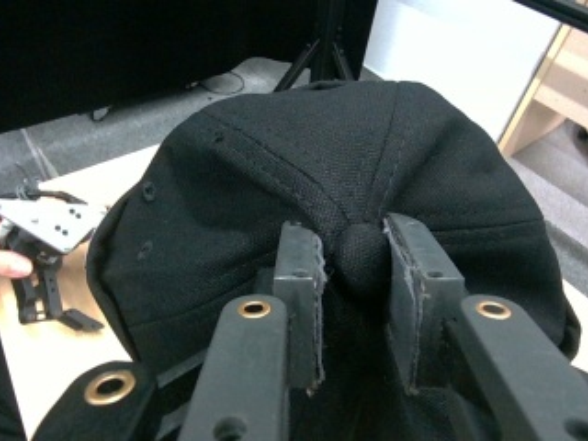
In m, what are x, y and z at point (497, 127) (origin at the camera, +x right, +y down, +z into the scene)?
(0.789, -0.360, 1.499)

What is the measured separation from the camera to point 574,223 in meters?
1.423

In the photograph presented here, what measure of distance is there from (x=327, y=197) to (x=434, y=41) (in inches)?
67.66

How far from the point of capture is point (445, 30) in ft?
4.940

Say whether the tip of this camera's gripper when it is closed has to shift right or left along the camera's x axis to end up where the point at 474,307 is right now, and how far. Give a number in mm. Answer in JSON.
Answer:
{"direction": "right", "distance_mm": 16}

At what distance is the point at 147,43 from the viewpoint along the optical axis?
150.3 cm

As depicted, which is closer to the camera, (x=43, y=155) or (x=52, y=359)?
(x=52, y=359)

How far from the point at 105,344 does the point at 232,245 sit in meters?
0.381

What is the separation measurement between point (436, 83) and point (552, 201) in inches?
26.09

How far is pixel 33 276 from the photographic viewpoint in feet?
1.329

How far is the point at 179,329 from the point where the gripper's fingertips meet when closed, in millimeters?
61

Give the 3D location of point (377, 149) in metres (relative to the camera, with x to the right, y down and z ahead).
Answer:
(0.025, -0.021, 0.116)

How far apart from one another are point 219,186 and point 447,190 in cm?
6.9

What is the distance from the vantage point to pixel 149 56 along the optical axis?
1.538m

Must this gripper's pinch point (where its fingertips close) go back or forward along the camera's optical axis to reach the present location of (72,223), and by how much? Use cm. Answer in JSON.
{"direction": "forward", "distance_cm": 27.4}

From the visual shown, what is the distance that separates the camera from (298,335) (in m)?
0.078

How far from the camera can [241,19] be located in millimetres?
1681

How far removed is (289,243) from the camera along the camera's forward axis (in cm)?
9.1

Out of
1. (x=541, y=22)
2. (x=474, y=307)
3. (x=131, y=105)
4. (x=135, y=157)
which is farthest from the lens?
(x=131, y=105)

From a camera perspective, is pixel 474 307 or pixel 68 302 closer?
pixel 474 307

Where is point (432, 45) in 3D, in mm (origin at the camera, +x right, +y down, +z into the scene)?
(564, -712, 1583)

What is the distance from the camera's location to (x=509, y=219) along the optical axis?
4.67 inches

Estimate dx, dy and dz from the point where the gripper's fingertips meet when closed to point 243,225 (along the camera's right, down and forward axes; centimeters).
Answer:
(-3.0, -0.5, 0.8)

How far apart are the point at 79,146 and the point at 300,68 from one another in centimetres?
90.8

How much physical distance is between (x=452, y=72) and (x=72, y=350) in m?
1.598

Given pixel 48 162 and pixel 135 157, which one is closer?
pixel 135 157

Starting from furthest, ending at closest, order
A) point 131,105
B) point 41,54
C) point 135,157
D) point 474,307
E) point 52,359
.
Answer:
point 131,105 > point 41,54 > point 135,157 > point 52,359 > point 474,307
